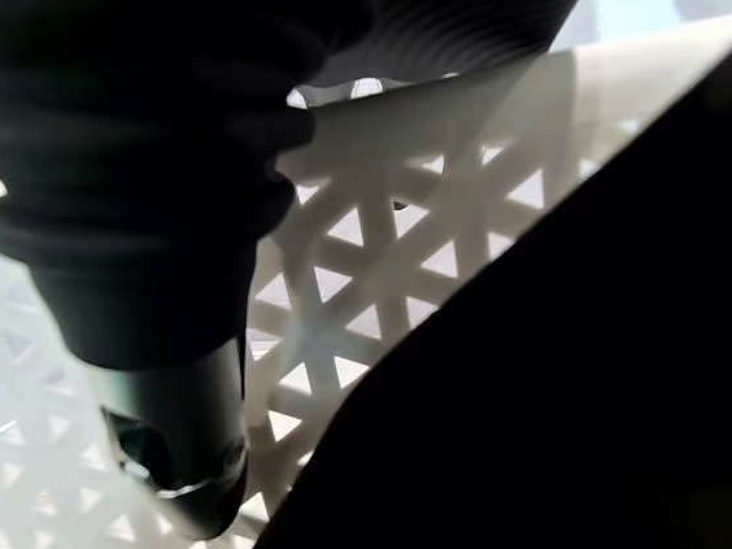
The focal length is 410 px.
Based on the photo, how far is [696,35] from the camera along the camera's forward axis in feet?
0.280

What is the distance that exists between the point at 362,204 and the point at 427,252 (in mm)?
19

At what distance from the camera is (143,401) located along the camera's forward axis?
62mm

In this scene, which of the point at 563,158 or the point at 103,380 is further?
the point at 563,158

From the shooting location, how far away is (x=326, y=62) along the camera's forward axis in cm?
8.4

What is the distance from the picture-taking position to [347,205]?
0.088 metres

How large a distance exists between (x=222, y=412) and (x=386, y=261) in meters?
0.047

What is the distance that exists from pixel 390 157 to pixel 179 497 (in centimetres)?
7.9

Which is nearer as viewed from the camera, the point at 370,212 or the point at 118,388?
the point at 118,388

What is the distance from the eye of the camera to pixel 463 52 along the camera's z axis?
0.086 meters

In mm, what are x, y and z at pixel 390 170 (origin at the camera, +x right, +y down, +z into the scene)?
(5, -22, 87)

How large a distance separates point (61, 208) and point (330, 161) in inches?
2.03

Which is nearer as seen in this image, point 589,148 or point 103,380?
point 103,380

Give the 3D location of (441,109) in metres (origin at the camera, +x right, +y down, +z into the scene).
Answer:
(0.015, -0.034, 0.086)

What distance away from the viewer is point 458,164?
8.7 centimetres

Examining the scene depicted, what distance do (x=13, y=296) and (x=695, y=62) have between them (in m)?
0.171

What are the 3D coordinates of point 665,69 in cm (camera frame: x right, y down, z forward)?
(5.8, -4.0, 8.3)

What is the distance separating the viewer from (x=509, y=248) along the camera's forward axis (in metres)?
0.062

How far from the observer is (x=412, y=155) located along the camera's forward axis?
0.283 feet

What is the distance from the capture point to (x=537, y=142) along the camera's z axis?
3.44 inches
